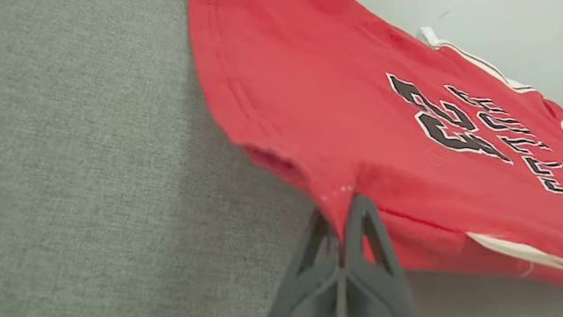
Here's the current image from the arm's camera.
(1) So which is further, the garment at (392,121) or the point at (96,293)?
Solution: The garment at (392,121).
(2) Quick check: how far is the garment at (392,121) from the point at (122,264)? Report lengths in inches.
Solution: About 6.0in.
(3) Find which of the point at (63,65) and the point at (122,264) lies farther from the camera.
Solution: The point at (63,65).
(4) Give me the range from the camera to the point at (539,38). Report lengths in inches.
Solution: About 23.7in.
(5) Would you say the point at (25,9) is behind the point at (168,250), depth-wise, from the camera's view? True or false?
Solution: True.
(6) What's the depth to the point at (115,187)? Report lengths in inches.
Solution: About 6.8in.
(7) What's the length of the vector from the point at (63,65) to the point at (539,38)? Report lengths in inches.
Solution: About 24.7in.
